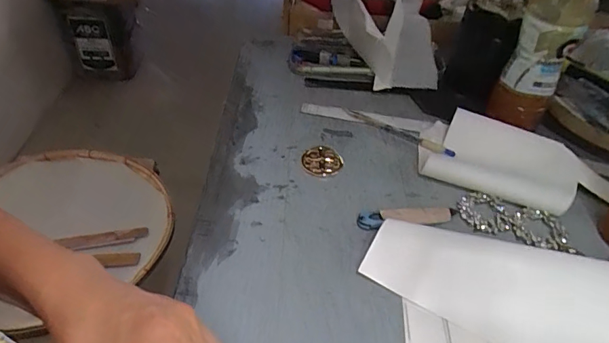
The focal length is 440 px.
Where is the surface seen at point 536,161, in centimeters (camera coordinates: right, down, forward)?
(25.3, -1.1, 48.2)

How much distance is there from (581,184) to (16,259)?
51.9 centimetres

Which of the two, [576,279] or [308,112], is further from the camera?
[308,112]

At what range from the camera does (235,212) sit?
433mm

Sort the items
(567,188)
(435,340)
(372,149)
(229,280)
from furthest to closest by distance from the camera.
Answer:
(372,149)
(567,188)
(229,280)
(435,340)

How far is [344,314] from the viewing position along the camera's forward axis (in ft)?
1.191

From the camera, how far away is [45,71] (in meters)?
1.489

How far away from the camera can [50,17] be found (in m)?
1.564

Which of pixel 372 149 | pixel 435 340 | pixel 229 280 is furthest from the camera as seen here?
pixel 372 149

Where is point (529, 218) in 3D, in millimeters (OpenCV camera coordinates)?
(225, 47, 441)

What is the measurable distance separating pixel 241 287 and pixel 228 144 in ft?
0.607

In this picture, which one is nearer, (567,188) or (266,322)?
(266,322)

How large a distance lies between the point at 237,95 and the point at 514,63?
0.340 m

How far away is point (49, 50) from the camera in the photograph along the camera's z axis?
59.50 inches

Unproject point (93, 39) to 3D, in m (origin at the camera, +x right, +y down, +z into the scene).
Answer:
(-0.859, -0.538, 1.801)

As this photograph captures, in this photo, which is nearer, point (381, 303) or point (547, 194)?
point (381, 303)

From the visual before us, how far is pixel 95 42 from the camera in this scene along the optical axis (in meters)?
1.794

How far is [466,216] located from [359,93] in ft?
0.768

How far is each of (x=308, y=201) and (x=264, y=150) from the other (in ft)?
0.292

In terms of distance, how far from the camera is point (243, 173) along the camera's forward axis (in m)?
0.478

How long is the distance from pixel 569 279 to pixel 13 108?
1573 mm

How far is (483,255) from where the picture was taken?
38.0 cm

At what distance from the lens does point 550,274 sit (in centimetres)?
36.4
